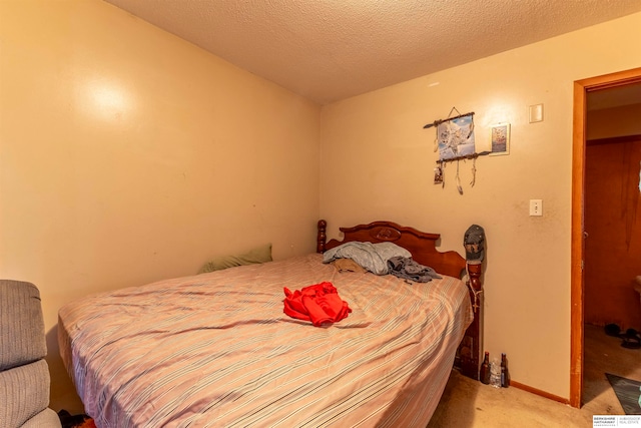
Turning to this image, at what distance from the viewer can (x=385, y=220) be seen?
8.66ft

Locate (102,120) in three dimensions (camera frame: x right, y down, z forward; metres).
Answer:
(-1.29, -0.55, 1.62)

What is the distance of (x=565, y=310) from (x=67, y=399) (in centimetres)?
307

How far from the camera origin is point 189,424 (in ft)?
2.15

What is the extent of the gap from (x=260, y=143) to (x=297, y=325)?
1.79 m

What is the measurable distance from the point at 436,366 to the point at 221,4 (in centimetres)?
221

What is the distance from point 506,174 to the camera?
202 cm

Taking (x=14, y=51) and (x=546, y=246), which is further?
(x=546, y=246)

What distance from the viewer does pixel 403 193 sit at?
252cm

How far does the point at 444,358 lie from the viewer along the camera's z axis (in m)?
1.35

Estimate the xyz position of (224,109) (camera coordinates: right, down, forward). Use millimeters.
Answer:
(-777, -846, 2223)

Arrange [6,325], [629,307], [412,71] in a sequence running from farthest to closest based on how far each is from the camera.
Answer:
[629,307] → [412,71] → [6,325]

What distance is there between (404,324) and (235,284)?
3.35 feet

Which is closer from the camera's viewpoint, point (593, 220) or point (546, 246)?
point (546, 246)

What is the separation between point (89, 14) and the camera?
1563 mm

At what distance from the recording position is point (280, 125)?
8.80 ft

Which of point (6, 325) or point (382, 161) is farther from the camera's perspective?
point (382, 161)

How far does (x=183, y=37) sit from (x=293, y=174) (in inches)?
55.5

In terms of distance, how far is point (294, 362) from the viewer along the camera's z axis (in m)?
0.89

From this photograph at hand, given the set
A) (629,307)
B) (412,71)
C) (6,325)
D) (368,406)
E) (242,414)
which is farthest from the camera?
(629,307)

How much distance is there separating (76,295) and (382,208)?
2327 millimetres

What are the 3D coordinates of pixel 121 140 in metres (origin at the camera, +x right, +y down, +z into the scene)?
(-1.23, -0.45, 1.70)

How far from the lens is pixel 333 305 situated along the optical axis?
1.33 m
